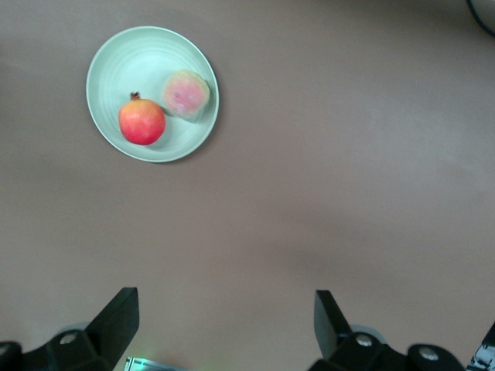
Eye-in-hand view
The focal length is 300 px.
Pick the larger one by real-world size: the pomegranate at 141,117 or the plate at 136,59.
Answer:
the plate
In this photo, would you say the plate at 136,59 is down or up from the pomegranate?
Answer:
up
